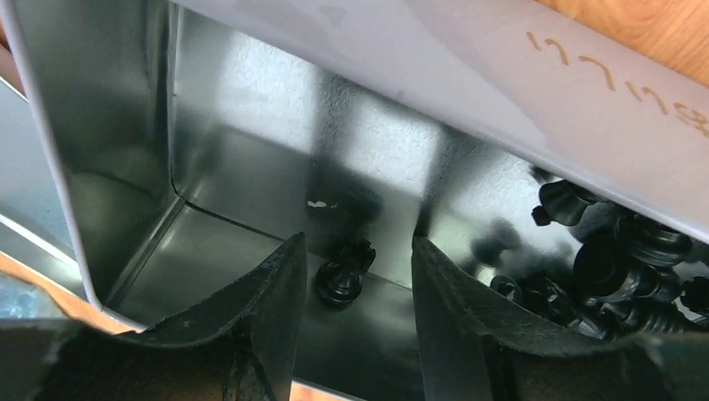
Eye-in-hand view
Camera distance of the spot at pixel (130, 210)?

4.7 inches

I want to know how far the spot at pixel (618, 289) is from the camera.

4.7 inches

Please identify which of the spot at pixel (204, 20) and the spot at pixel (13, 229) is nearest the camera.

the spot at pixel (204, 20)

How far away from the viewer does the spot at pixel (256, 203) sit?

6.0 inches

Tell me if the spot at pixel (249, 241) is nearer to the camera than 3.6 inches. True or false?

false

